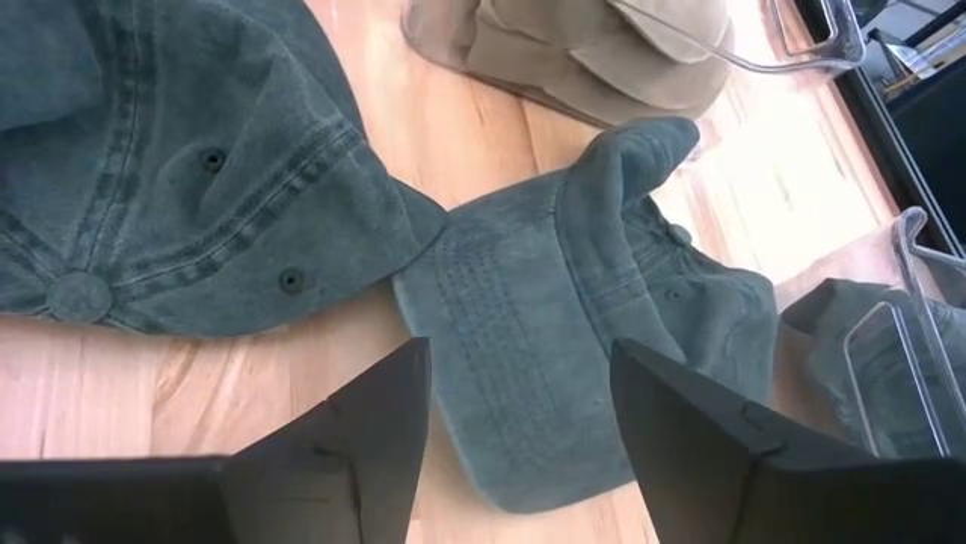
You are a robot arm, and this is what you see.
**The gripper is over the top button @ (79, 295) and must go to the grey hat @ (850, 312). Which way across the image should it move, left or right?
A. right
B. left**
A. right

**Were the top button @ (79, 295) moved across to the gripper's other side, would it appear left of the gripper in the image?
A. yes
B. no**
B. no

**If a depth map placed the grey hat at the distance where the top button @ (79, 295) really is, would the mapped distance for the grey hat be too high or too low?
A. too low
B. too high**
A. too low

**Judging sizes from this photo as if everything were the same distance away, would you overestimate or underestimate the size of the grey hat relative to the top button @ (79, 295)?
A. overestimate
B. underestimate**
B. underestimate

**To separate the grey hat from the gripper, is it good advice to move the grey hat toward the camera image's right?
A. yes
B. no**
A. yes

